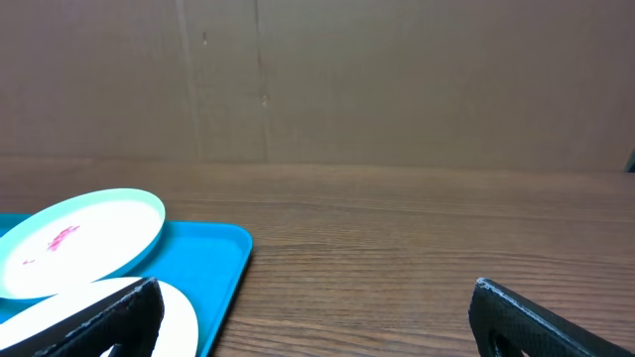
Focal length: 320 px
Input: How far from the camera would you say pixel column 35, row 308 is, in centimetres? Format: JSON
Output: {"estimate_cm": 29.0}
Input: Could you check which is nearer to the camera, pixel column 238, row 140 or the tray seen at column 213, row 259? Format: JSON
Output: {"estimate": "tray seen at column 213, row 259"}
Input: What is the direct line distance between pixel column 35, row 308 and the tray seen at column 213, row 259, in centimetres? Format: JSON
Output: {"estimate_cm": 16.3}
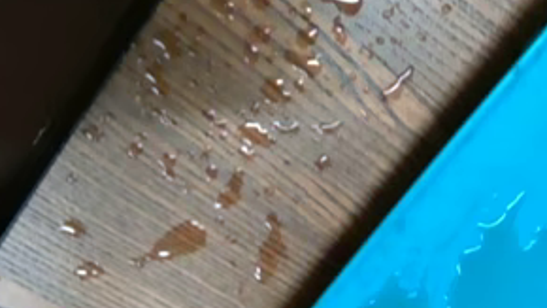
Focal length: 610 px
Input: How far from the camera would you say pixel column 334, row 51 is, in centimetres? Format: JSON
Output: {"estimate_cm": 23.9}
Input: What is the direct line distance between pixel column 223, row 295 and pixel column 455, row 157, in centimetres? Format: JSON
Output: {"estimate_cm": 11.7}
